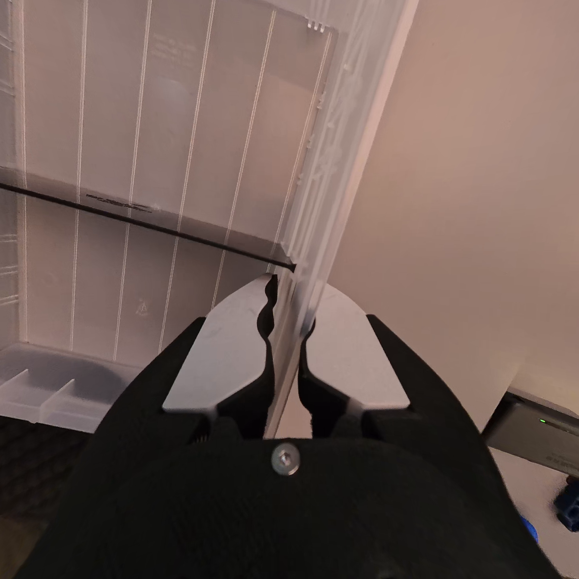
What's the z-distance of pixel column 305, row 145 from the camera? Tell me briefly. -> Estimated at 6.4 inches.
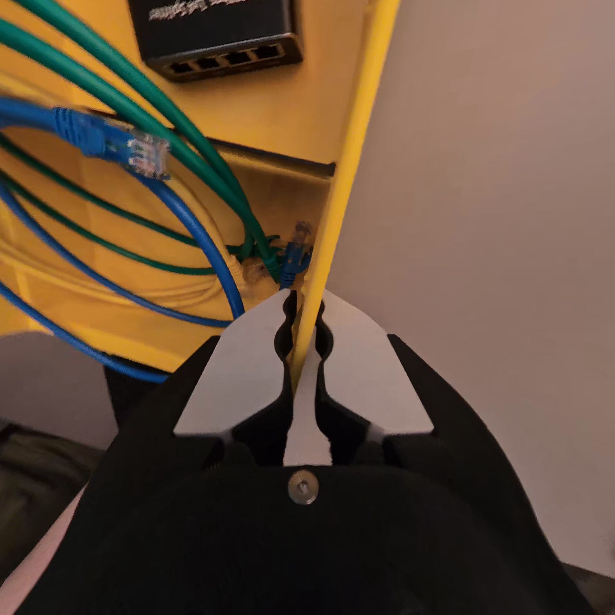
What's the z-distance of the bright yellow plastic bin located at column 352, row 166 from the camera? Tell me briefly. -> Estimated at 3.2 inches.
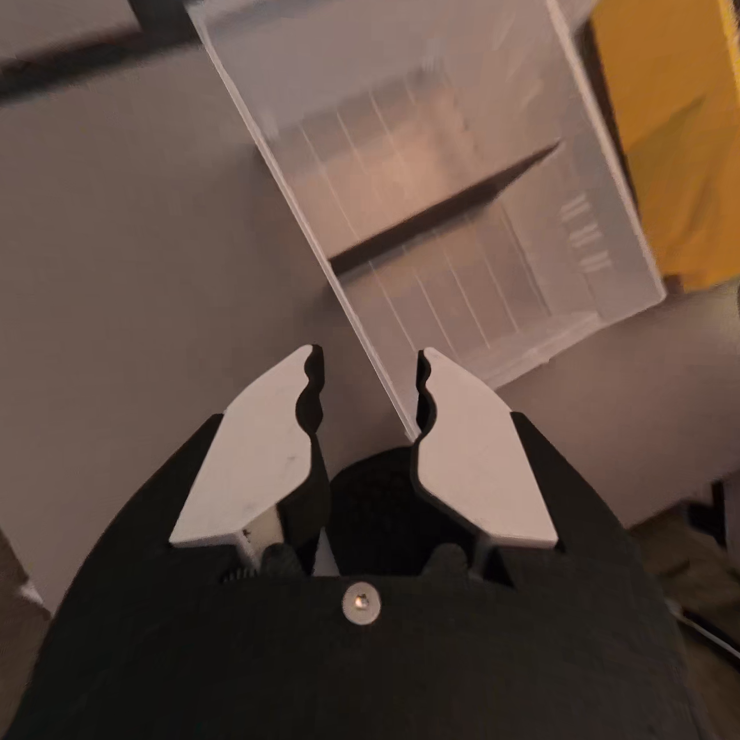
What's the z-distance of the table located at column 106, row 277 from the camera? Tell me briefly. -> Estimated at 10.9 inches.
